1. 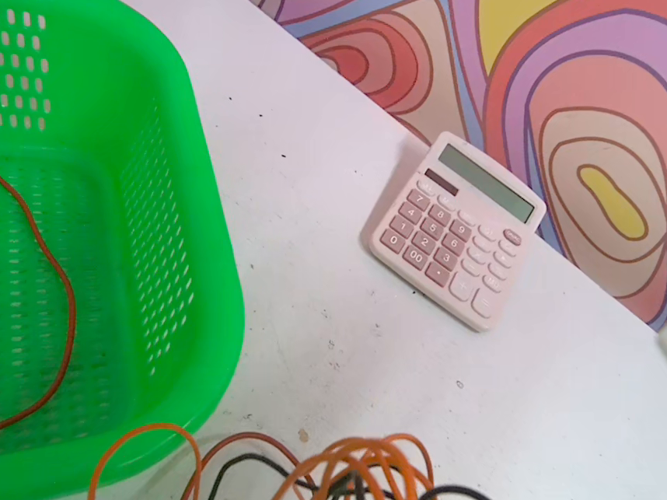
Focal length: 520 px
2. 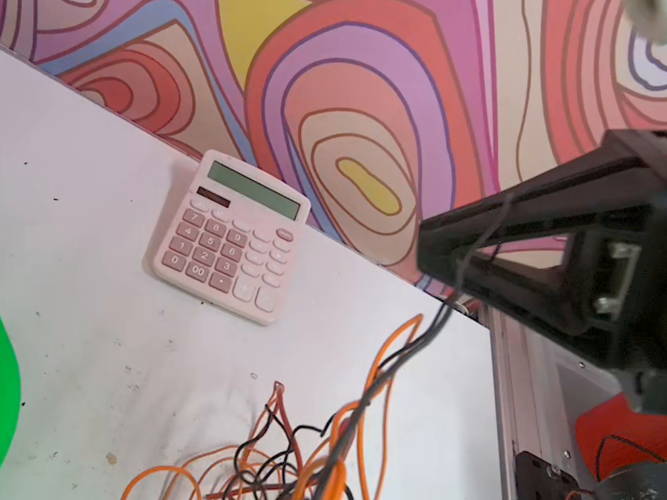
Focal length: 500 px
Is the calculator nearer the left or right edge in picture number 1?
right

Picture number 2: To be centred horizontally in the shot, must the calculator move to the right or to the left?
right

